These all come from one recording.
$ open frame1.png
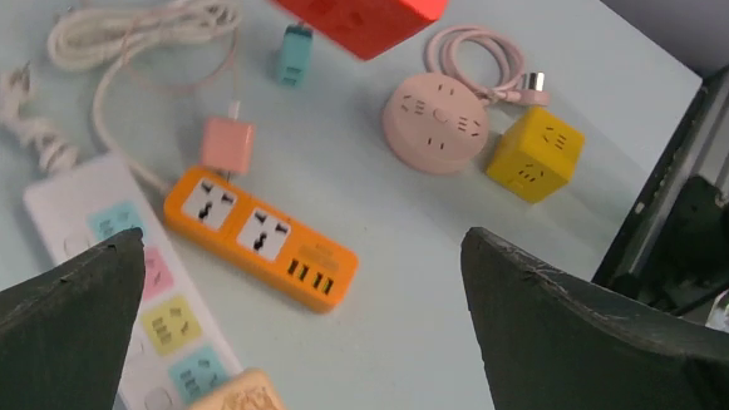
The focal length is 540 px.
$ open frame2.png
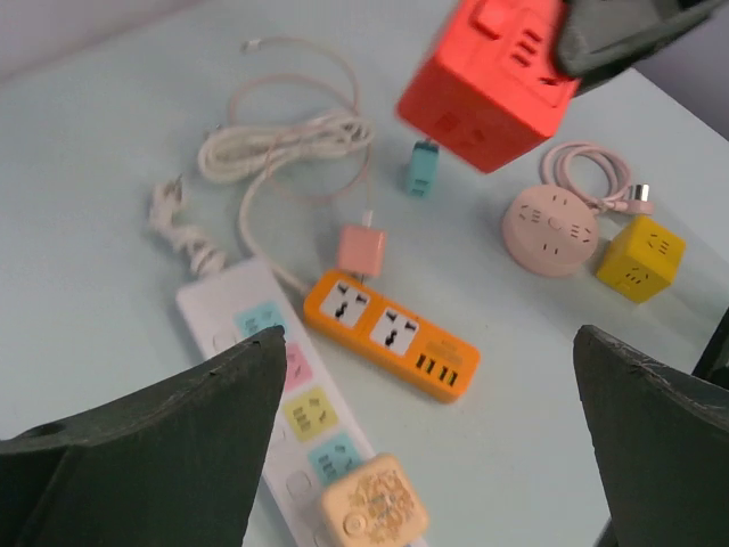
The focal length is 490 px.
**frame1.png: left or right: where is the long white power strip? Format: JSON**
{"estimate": "left"}

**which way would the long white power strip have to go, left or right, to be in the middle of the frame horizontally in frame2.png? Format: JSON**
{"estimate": "right"}

